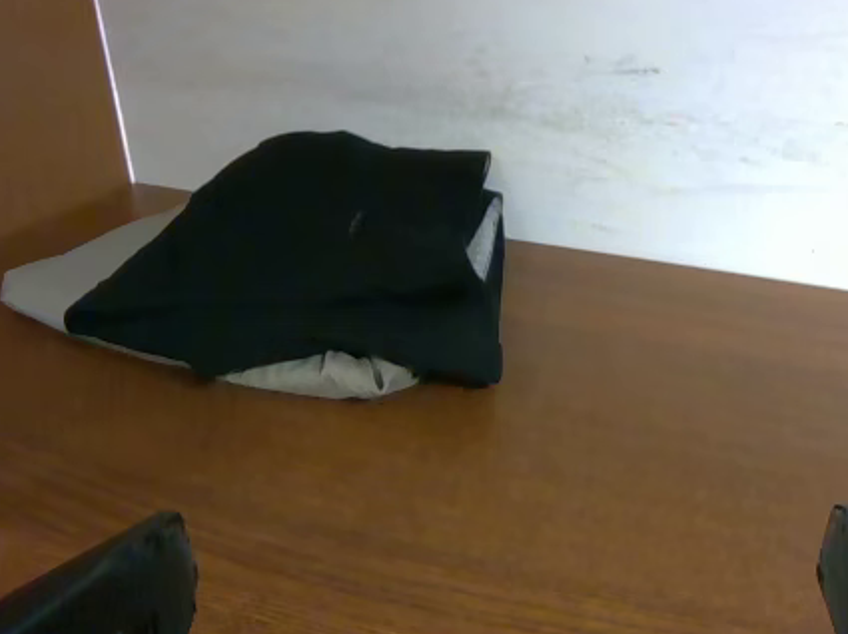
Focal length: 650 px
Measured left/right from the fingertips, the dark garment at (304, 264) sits 14.6 centimetres left.
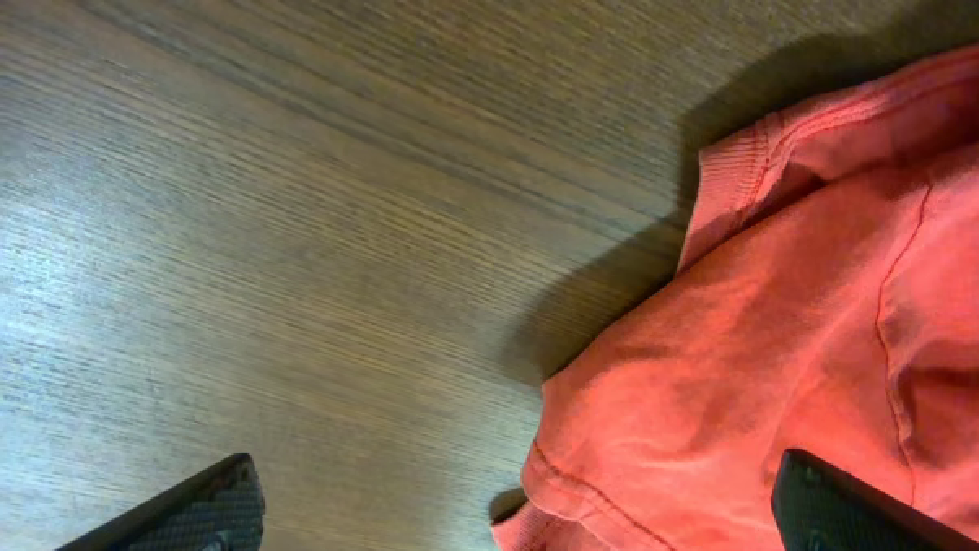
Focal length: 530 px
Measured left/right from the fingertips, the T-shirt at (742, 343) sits 7.4 centimetres right.
